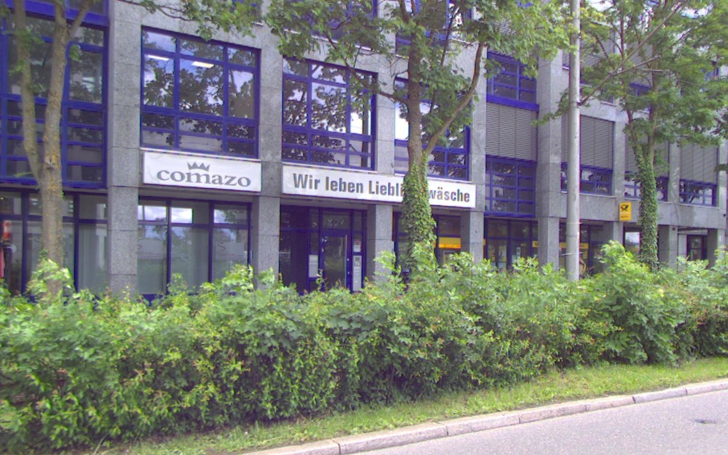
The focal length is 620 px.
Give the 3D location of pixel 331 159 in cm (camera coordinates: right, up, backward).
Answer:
(-96, 182, -1759)

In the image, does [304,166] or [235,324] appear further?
[304,166]

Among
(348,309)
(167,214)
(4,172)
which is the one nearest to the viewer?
(348,309)

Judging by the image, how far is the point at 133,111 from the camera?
14.4m

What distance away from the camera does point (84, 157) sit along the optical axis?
14.3 m

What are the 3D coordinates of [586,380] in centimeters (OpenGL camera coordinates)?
(257, -172, -734)

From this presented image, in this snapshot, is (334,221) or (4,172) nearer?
(4,172)

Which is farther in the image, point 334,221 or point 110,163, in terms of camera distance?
point 334,221

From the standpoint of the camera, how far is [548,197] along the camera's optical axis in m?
22.7

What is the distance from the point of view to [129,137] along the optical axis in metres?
14.3

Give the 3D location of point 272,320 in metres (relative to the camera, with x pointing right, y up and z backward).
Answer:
(-0.81, -0.78, -5.35)

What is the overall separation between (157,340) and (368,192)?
43.6 ft

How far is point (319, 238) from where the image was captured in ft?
66.5

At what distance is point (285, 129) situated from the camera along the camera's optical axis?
16.9 metres

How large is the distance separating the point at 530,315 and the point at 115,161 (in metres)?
10.3

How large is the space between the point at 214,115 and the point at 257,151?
1.40 m

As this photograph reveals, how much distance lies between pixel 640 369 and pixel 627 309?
81cm

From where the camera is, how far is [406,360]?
6.30 metres

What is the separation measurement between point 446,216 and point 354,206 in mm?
6278

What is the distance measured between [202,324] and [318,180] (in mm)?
11799

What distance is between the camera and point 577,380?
24.3 ft

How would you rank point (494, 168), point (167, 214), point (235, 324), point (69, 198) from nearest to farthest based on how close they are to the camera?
1. point (235, 324)
2. point (69, 198)
3. point (167, 214)
4. point (494, 168)

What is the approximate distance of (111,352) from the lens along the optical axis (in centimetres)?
456
